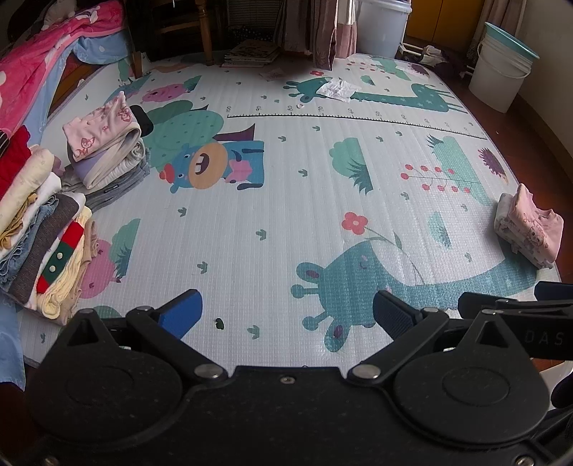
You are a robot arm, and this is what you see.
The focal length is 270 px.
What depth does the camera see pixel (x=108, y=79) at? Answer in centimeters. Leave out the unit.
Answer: 76.1
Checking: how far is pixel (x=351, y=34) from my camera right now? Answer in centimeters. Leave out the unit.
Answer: 79.5
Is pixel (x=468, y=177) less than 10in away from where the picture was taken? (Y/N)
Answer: N
